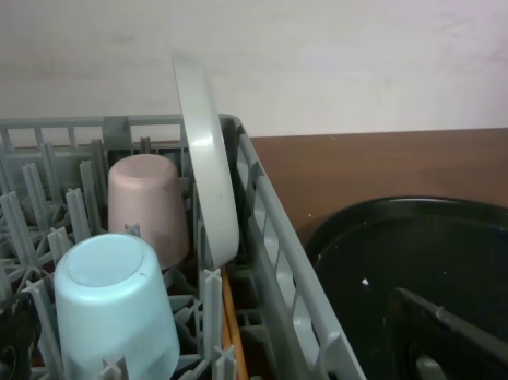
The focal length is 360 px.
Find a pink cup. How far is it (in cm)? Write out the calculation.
Location: (144, 198)
Edges: (108, 217), (184, 207)
Apparent span = √((184 - 108)² + (217 - 207)²) = 77 px
Physical span ≈ 6.4 cm
Depth = focal length · physical span / apparent span = 360 · 6.4 / 77 = 29.9 cm
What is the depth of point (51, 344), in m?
0.227
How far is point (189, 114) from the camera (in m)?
0.220
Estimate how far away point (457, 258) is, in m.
0.364
